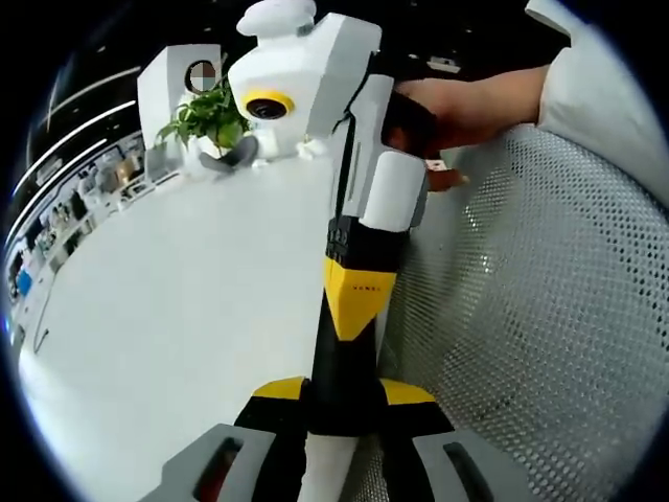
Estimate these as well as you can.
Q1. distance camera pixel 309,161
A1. 0.493 m.

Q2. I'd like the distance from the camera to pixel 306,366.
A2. 0.134 m.

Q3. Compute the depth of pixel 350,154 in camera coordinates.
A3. 0.098 m.

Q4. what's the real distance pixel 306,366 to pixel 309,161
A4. 0.492 m.

